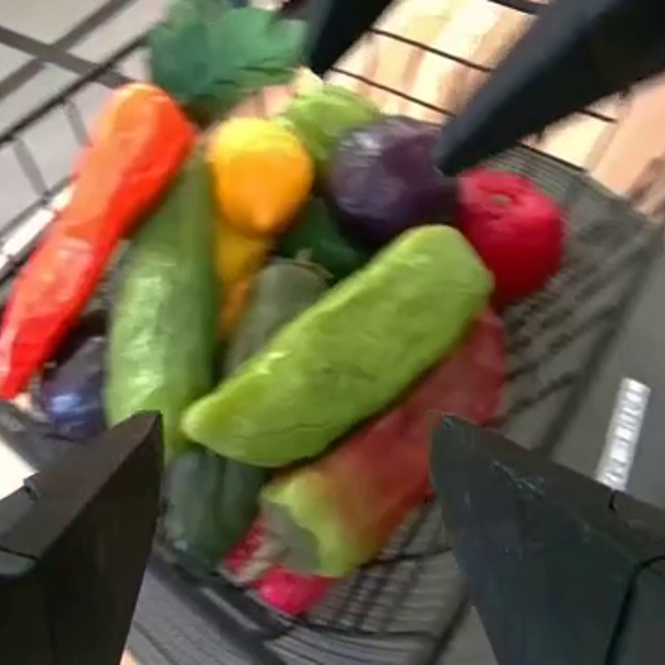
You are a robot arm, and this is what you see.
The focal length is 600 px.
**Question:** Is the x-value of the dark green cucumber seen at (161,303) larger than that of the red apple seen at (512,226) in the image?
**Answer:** No

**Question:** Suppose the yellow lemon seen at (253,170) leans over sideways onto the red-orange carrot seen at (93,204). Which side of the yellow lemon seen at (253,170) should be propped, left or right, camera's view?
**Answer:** Left

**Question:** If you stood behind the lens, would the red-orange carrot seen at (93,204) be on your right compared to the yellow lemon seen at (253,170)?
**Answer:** No

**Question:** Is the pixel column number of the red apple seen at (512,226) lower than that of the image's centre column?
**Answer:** No

